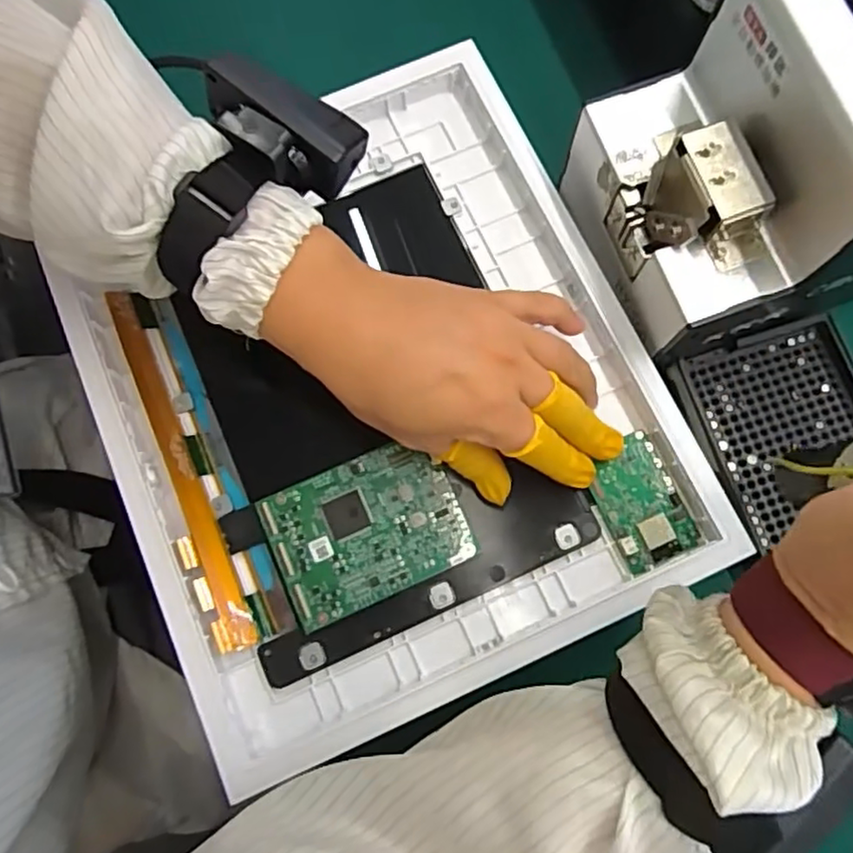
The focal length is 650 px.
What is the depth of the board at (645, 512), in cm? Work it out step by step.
Edges: (625, 437), (683, 552)
Physical span ≈ 6.5 cm
Span in the image = √((683 − 625)² + (552 − 437)²) = 129 px
Distance from the camera = focal length × physical span ÷ span in the image = 650 × 6.5 ÷ 129 = 32.8 cm
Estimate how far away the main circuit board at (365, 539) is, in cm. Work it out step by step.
Edges: (278, 570), (454, 492)
Physical span ≈ 9.7 cm
Span in the image = √((454 − 278)² + (570 − 492)²) = 193 px
Distance from the camera = focal length × physical span ÷ span in the image = 650 × 9.7 ÷ 193 = 32.7 cm
